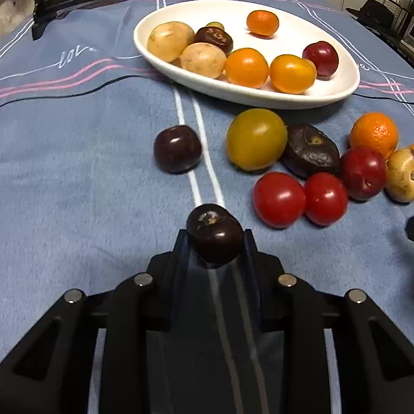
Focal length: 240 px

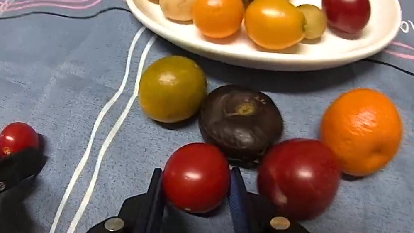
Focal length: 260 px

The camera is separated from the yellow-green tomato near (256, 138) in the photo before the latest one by 139 mm.
